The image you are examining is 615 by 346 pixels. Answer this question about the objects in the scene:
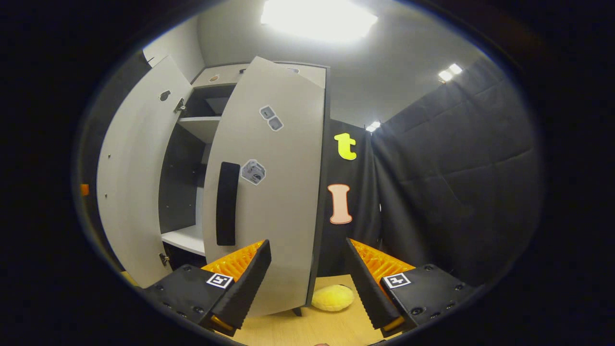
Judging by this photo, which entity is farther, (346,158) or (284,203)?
(346,158)

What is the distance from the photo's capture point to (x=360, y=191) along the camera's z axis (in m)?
1.073

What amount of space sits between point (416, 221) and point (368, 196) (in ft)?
1.421

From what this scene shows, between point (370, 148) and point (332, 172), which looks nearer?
point (332, 172)

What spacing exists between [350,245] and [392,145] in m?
1.080

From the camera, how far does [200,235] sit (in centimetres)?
45.4

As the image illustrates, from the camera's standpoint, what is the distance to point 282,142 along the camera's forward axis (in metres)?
0.338

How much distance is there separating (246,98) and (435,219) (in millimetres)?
995

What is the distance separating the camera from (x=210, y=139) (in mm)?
549

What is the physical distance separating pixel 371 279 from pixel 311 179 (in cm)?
30.3

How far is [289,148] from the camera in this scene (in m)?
0.346

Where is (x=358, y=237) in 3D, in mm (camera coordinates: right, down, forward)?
(356, 487, 958)

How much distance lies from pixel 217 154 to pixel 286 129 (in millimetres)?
170

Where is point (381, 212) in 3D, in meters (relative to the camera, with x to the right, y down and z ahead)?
(0.543, 0.298, 1.009)

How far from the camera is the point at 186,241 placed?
1.119 ft

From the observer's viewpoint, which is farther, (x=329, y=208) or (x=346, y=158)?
(x=346, y=158)

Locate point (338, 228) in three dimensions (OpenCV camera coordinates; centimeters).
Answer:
(19.7, 38.8, 94.1)

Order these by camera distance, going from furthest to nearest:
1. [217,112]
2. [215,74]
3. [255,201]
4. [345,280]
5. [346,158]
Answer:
[346,158] > [345,280] > [217,112] > [215,74] > [255,201]

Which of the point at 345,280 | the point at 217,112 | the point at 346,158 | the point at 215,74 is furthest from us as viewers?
the point at 346,158

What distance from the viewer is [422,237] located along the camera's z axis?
64.6cm

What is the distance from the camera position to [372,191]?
1.080 meters

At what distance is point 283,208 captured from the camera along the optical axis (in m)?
0.325

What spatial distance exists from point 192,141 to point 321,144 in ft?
1.740
